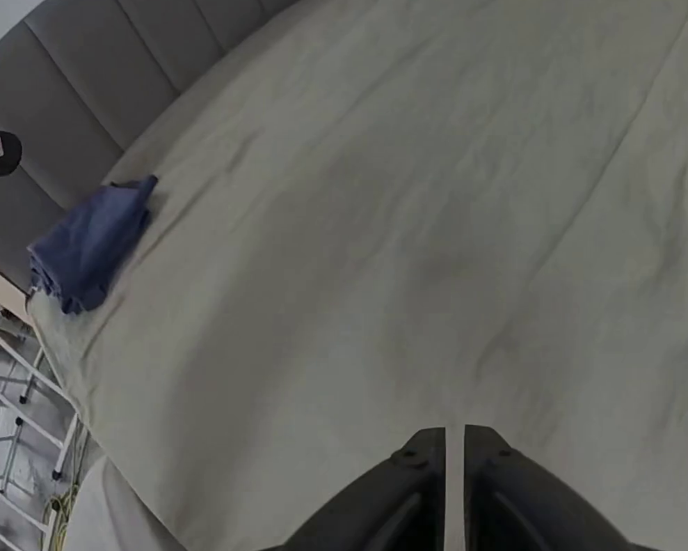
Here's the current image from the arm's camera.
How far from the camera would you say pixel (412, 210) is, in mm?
The depth is 295 millimetres.
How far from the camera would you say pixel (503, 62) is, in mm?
The depth is 356 millimetres.
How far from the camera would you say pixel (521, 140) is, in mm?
The depth is 286 millimetres.
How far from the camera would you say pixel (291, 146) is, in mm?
The depth is 421 millimetres.
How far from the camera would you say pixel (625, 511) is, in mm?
The depth is 136 millimetres.
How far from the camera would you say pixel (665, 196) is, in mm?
The depth is 204 millimetres.
